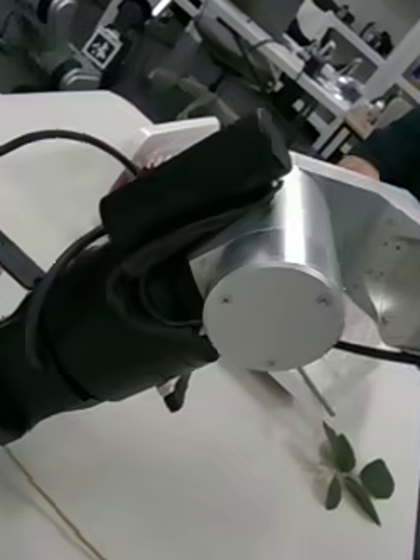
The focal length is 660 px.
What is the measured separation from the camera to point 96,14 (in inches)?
87.09

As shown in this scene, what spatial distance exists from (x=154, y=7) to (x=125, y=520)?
1862 millimetres

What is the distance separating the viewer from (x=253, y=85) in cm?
423.0

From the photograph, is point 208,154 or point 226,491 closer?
point 208,154

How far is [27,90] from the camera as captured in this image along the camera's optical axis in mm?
2361

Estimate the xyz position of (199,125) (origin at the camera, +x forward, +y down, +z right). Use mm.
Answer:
(892, -204, -14)

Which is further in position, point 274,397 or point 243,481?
point 274,397

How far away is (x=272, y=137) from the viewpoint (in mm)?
306

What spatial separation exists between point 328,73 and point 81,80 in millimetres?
1182

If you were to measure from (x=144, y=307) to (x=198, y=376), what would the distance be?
0.354 meters

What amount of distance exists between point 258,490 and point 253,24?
2.756 meters

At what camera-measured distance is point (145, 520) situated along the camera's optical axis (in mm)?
489

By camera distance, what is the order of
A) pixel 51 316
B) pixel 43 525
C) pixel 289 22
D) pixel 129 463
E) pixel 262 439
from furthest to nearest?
pixel 289 22 > pixel 262 439 > pixel 129 463 > pixel 43 525 > pixel 51 316

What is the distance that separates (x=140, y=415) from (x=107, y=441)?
0.055 meters

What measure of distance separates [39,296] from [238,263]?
119 mm

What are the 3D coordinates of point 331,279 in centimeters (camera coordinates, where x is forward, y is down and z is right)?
(29.0, 0.0, 5.3)

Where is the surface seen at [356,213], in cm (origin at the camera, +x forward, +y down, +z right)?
(38.0, -3.7, 8.3)

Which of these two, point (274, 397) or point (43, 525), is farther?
point (274, 397)

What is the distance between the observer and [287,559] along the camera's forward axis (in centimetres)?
55.8

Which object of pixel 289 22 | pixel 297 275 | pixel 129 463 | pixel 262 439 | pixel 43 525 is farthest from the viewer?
pixel 289 22

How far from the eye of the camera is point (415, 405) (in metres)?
0.989

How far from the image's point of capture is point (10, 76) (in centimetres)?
237.8

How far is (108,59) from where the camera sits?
78.09 inches
